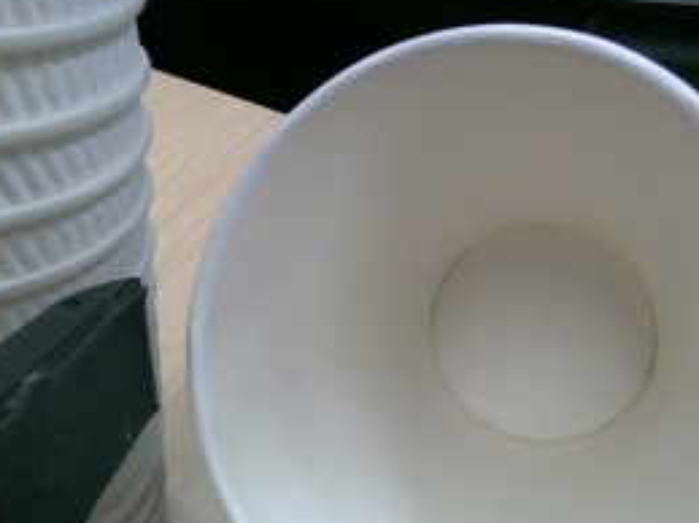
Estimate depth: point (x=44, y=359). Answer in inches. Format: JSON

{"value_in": 2.4}

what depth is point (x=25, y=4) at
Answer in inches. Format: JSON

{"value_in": 3.5}

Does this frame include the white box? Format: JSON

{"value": false}

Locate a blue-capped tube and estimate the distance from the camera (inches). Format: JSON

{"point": null, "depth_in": null}

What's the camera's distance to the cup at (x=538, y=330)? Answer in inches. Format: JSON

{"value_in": 4.3}

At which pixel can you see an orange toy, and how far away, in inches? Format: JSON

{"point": null, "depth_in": null}

